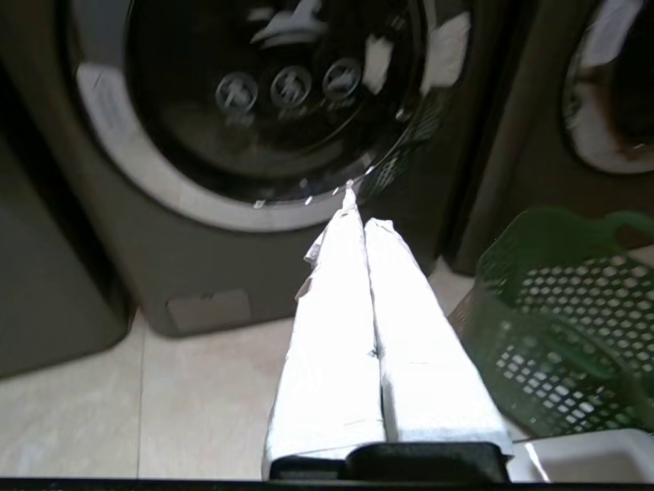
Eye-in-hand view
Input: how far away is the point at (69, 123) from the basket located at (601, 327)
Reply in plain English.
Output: roughly 97.7 cm
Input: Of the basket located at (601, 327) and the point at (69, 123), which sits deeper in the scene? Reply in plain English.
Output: Probably the basket located at (601, 327).
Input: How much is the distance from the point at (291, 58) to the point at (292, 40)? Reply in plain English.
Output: Looks like 2.4 cm.
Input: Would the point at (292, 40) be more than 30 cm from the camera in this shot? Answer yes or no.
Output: yes
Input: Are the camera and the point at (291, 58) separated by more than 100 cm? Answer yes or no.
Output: no
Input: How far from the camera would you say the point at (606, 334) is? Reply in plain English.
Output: Estimated at 86.0 cm.
